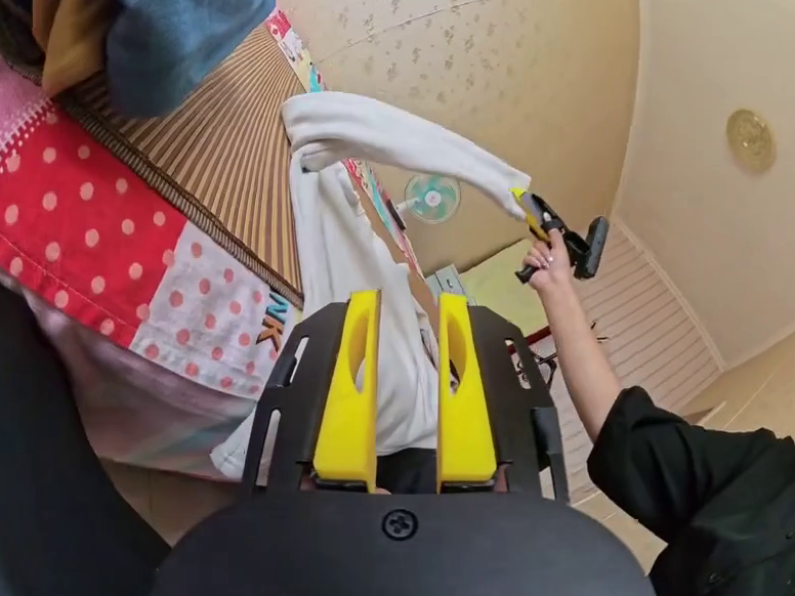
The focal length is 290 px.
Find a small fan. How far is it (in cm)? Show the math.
Position in the image: (430, 199)
Edges: (406, 188), (457, 208)
Span in the image = sqrt((457 - 406)^2 + (208 - 188)^2) = 55 px
True span ≈ 38.7 cm
Distance from the camera = focal length * true span / span in the image = 290 * 38.7 / 55 = 204.1 cm
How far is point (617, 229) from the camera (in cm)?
307.3
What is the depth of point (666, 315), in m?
2.494
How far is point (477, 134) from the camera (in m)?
1.959
